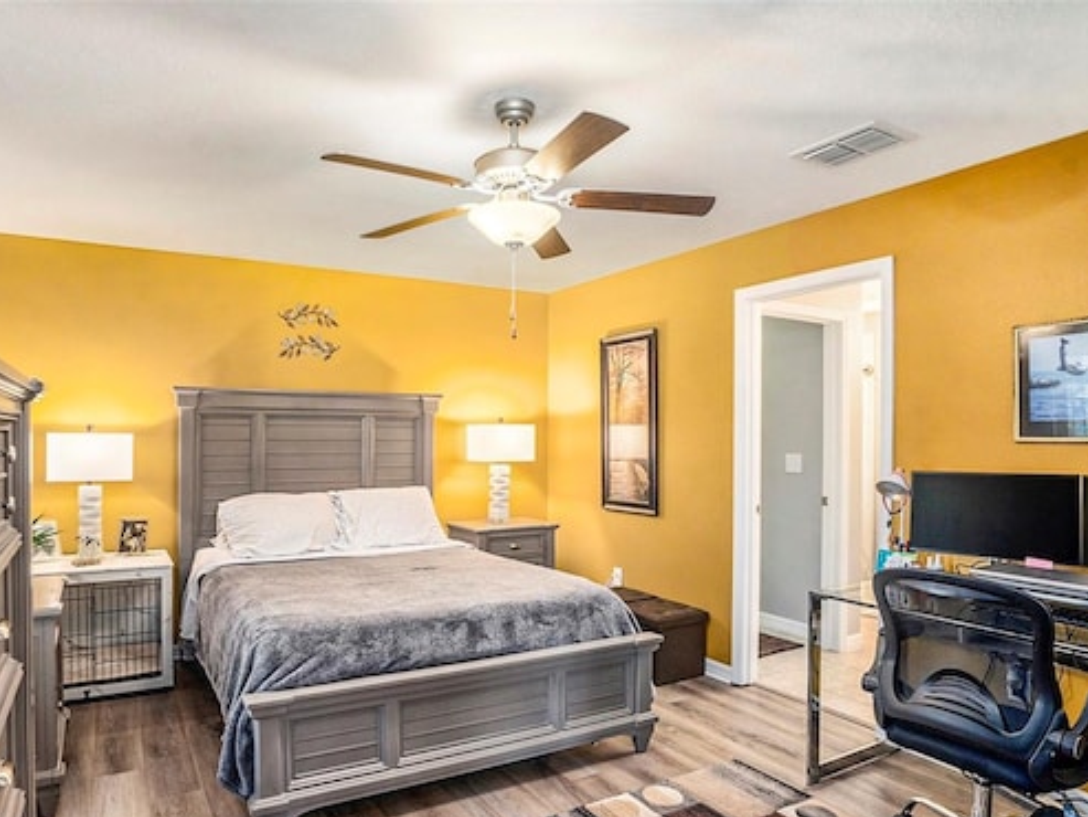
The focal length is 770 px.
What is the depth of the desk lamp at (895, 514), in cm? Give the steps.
Edge pixels: (890, 471), (903, 552)
Actual span ≈ 33.9 cm
Span in the image = √((903 - 890)² + (552 - 471)²) = 82 px
Depth = focal length · actual span / span in the image = 770 · 33.9 / 82 = 318.3 cm
